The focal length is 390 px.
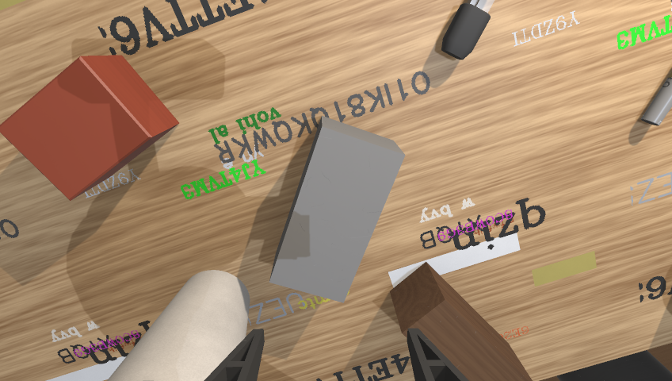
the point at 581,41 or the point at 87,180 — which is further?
the point at 581,41

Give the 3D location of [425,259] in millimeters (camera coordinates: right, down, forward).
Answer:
(64, 49, 280)

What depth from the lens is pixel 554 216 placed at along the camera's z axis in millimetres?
272

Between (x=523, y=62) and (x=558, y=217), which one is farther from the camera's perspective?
(x=558, y=217)

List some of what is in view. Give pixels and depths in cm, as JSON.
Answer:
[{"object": "cup", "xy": [191, 332], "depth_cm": 20.6}, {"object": "plug", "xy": [466, 28], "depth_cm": 21.5}, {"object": "block", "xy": [335, 209], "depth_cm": 22.4}]

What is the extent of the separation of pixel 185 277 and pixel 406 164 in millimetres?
174

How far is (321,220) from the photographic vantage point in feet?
0.74

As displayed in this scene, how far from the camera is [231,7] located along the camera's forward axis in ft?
0.72

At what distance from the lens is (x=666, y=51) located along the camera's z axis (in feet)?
0.78

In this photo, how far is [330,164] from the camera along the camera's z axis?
215 mm

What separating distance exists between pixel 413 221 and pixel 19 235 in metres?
0.27

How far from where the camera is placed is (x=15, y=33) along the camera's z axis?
0.22m

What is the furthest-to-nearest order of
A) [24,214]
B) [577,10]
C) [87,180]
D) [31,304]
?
1. [31,304]
2. [24,214]
3. [577,10]
4. [87,180]

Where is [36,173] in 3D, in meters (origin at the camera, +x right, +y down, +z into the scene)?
(-0.190, -0.011, 0.248)

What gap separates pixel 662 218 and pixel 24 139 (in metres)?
0.40

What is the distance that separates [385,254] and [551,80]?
154 millimetres

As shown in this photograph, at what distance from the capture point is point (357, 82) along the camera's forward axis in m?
0.24

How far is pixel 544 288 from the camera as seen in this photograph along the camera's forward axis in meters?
0.29
